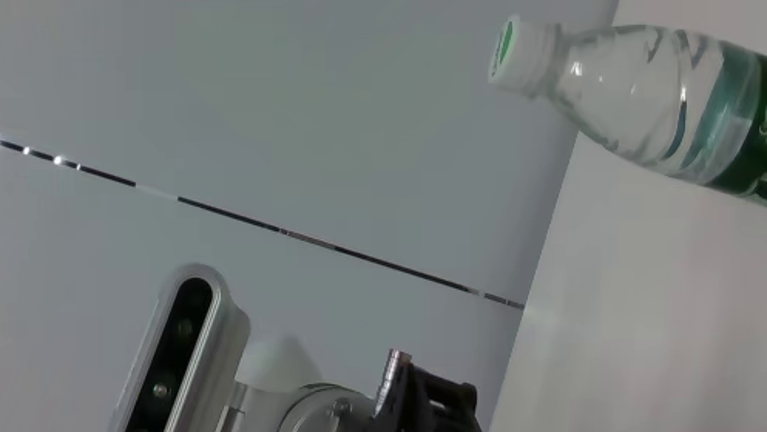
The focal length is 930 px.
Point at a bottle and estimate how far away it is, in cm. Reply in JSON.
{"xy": [672, 99], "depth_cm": 37.3}
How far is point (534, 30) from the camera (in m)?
0.38
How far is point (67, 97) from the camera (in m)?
0.81
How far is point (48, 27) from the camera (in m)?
0.81
